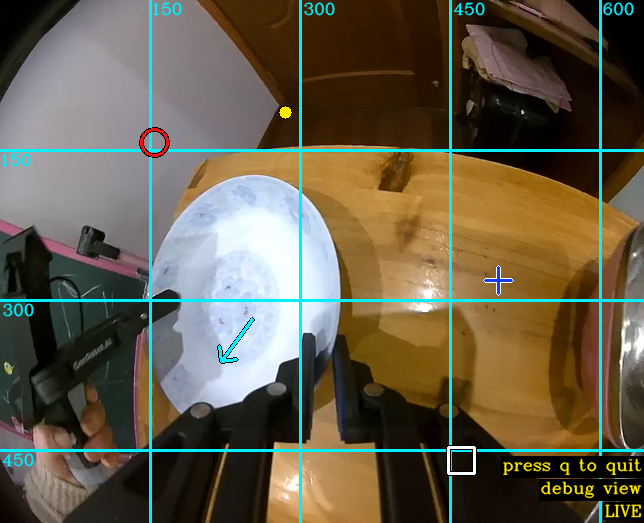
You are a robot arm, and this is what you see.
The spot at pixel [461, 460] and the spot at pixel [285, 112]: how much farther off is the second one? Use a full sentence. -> Seen from the camera, the spot at pixel [285, 112] lies further off than the spot at pixel [461, 460] by about 111.2 centimetres.
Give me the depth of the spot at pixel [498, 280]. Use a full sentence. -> The spot at pixel [498, 280] is at a depth of 11.9 centimetres.
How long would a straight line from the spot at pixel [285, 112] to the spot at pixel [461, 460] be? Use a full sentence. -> The segment joining the spot at pixel [285, 112] and the spot at pixel [461, 460] has a length of 150.1 centimetres.
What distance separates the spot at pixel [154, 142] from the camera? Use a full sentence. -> The spot at pixel [154, 142] has a depth from the camera of 59.3 centimetres.
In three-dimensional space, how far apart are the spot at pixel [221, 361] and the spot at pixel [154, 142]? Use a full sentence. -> The spot at pixel [221, 361] and the spot at pixel [154, 142] are 83.2 centimetres apart.
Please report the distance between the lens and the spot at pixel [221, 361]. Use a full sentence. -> Along the camera's viewing axis, the spot at pixel [221, 361] is 16.3 centimetres out.
